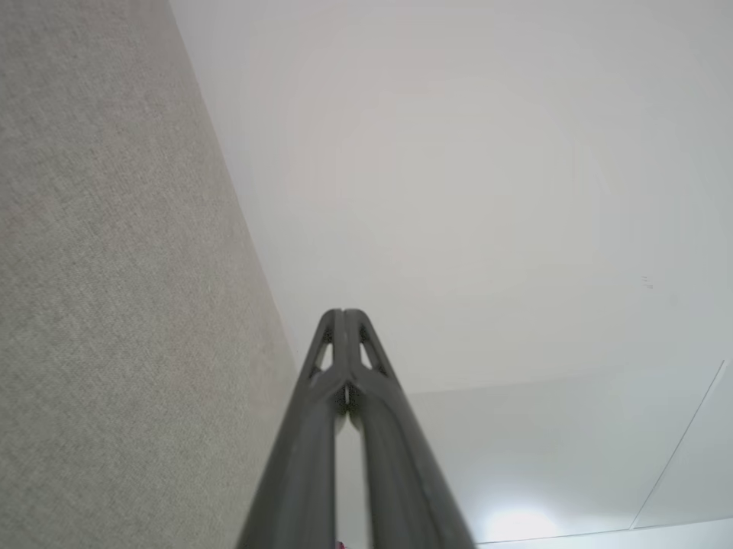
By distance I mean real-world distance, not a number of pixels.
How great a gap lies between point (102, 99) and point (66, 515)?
21.3cm

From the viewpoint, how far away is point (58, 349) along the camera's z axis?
0.522 feet

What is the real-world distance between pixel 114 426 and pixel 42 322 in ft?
0.217

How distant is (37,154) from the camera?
0.517 ft

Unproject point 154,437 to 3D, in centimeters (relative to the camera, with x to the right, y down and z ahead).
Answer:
(-12.2, 9.4, 21.4)

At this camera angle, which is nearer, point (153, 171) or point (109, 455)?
point (109, 455)

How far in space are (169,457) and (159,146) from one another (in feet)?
0.671

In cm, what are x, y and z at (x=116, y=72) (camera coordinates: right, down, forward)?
(-15.4, -12.4, 21.7)

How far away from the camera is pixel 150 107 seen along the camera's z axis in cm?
25.1

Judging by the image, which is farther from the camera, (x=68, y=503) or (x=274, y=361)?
(x=274, y=361)

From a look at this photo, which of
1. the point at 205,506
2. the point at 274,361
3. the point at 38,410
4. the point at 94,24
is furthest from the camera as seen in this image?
the point at 274,361

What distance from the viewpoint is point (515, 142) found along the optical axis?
19.88 inches

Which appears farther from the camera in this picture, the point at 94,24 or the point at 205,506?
the point at 205,506

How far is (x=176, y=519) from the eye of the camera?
225 millimetres

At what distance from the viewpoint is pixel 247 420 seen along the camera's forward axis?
1.089ft

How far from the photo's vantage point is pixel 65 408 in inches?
6.29

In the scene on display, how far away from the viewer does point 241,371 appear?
0.334 m

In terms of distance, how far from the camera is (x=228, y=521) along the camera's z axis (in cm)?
28.4

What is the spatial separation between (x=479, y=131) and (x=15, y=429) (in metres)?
0.520

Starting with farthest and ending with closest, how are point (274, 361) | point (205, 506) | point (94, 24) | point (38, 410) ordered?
point (274, 361)
point (205, 506)
point (94, 24)
point (38, 410)

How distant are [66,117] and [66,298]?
0.091 m

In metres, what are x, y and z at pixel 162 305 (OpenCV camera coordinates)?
(-0.128, 0.019, 0.232)

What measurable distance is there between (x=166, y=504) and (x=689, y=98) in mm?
662
